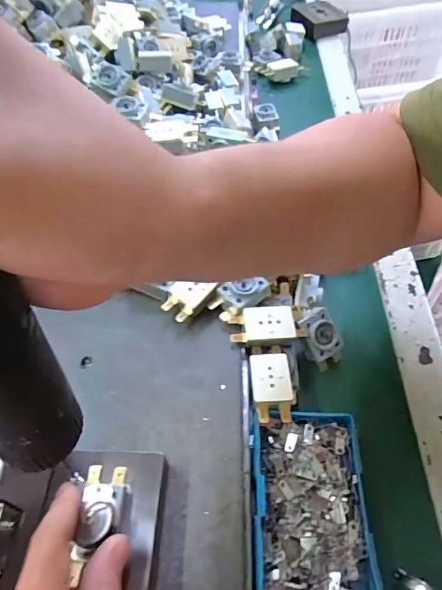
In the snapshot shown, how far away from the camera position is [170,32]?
0.535 meters

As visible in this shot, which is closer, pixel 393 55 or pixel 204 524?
pixel 204 524

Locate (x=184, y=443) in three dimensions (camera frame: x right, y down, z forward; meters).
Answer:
(-0.025, 0.100, 0.293)

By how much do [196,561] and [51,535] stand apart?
93 millimetres

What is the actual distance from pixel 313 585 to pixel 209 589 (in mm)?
63

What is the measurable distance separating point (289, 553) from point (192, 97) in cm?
44.0

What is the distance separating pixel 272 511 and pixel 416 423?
0.420ft

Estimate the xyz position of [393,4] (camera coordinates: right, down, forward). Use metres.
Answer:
(0.423, -0.713, 1.068)

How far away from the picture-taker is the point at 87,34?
0.495 meters

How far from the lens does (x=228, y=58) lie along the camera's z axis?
55.2cm

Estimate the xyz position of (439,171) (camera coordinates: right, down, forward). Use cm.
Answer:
(12.5, -7.1, 25.1)

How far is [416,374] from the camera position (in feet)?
1.149

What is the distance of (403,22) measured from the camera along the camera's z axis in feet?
3.568

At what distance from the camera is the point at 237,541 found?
258 millimetres

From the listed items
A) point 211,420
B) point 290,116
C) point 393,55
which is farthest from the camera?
point 393,55

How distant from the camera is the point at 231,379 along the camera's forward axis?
1.053 feet

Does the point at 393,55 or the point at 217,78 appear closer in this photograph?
the point at 217,78

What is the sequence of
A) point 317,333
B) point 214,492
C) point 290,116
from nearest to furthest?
point 214,492 < point 317,333 < point 290,116

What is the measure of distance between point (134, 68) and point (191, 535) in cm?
48.1

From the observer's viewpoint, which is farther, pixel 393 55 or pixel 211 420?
pixel 393 55

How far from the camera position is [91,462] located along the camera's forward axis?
0.863ft

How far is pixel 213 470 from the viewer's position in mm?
281

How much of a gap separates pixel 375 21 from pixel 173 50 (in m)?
0.782
